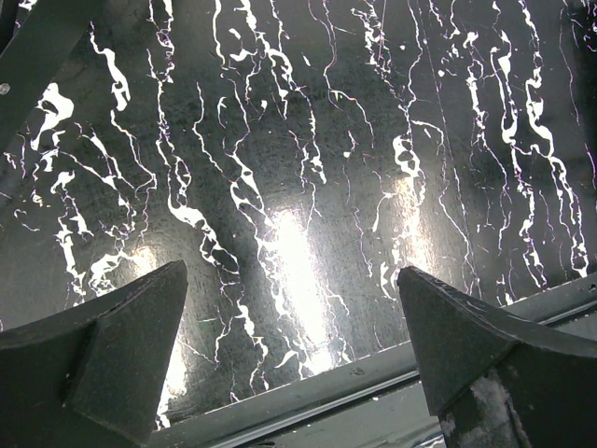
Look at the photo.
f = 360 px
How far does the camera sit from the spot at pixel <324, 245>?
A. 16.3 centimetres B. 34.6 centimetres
B.
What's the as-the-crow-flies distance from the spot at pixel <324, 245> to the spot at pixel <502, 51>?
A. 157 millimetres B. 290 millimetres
B.
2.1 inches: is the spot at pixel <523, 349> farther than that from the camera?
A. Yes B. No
A.
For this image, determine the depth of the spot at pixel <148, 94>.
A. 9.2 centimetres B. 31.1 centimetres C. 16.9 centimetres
B.
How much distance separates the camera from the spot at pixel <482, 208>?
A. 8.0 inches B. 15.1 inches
B.
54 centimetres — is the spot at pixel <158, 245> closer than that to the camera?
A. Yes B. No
A.
